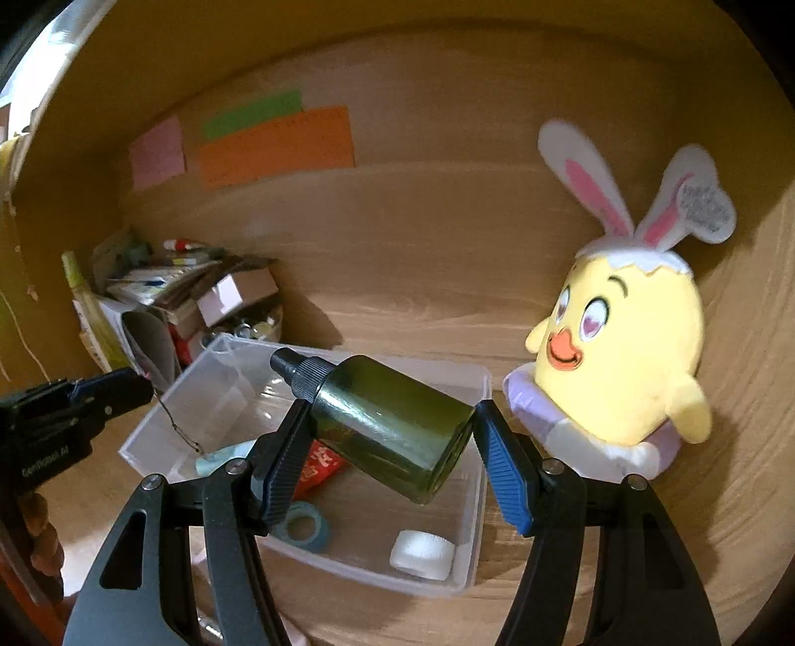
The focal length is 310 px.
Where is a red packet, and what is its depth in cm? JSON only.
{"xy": [321, 463], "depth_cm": 23.1}
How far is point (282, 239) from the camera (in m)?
0.327
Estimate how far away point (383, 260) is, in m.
0.313
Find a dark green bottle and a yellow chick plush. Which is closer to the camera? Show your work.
Dark green bottle: pixel (398, 429), depth ≈ 9.8 cm
Yellow chick plush: pixel (619, 344), depth ≈ 14.9 cm
Depths: 9.8 < 14.9
Answer: dark green bottle
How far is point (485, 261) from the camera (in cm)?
28.5
